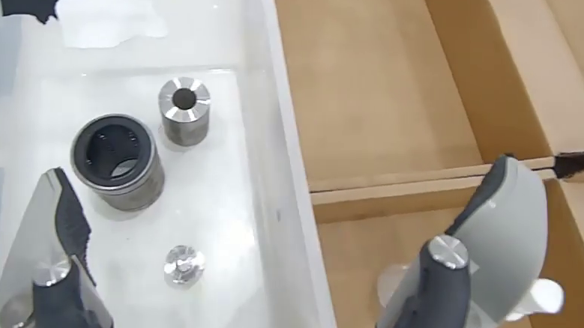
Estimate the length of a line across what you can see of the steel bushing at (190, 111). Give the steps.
Actual size: about 3.5 cm
Edges: (160, 111), (210, 111)
Size in pixels = 210 - 160 = 50 px
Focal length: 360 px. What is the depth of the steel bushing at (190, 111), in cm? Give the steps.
Depth = focal length * actual size / size in pixels = 360 * 3.5 / 50 = 25.2 cm
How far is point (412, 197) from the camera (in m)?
0.256
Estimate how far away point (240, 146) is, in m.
0.310
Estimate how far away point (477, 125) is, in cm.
34.1
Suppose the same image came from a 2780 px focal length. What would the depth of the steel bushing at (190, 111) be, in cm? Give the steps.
Depth = focal length * actual size / size in pixels = 2780 * 3.5 / 50 = 194.6 cm
